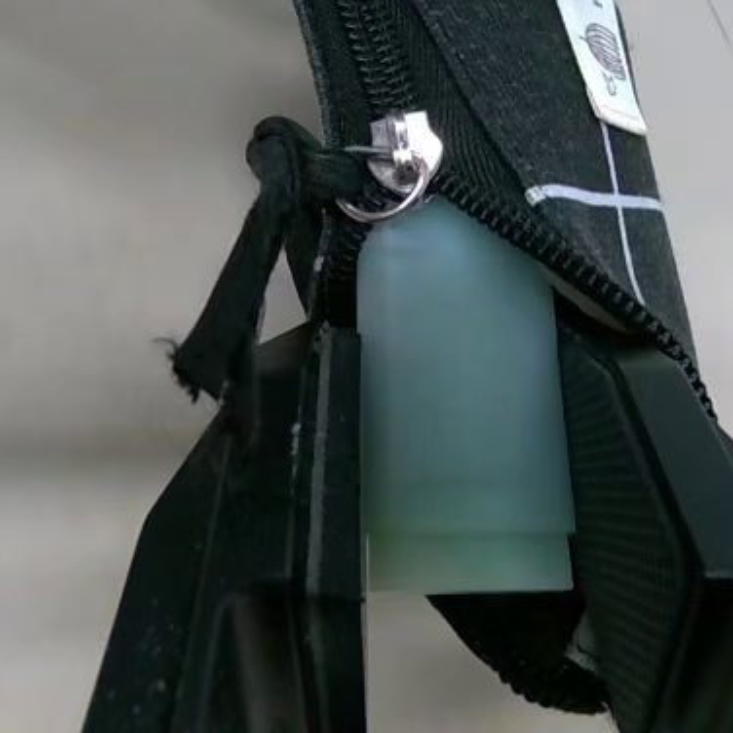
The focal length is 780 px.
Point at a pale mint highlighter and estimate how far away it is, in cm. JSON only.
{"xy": [464, 435], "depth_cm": 8.0}
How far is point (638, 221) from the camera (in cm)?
9.4
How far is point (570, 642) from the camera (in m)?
0.082
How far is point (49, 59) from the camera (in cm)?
18.8
